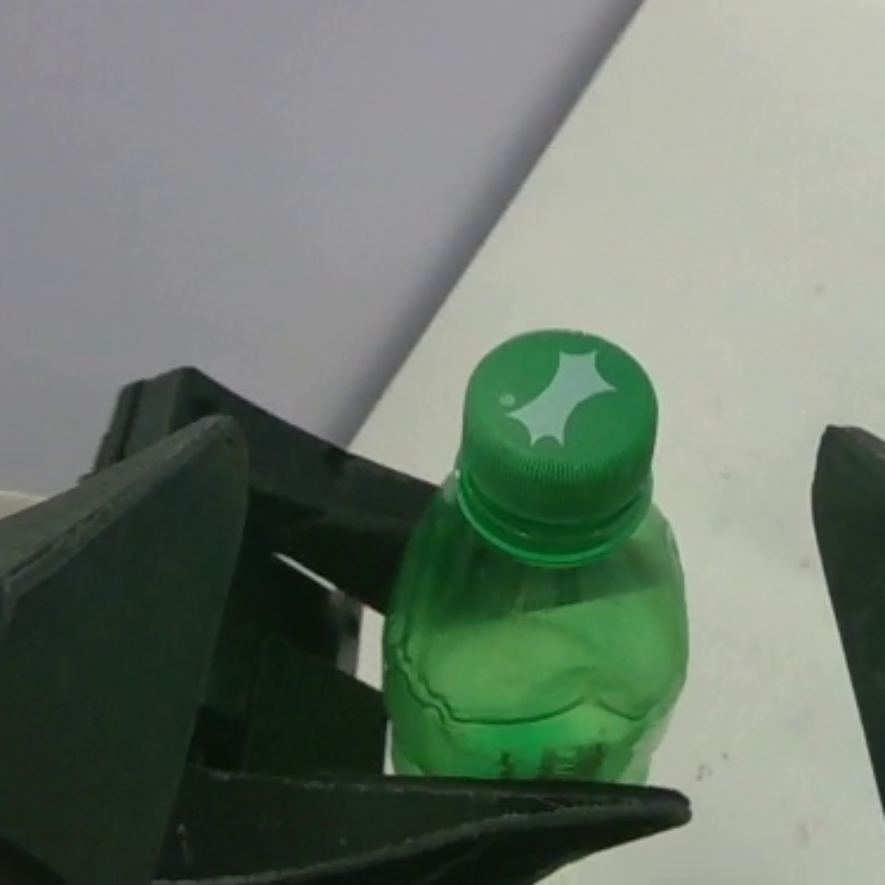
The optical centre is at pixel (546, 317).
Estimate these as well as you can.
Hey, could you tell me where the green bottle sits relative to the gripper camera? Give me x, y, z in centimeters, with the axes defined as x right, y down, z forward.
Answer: (-0.2, 5.0, 17.3)
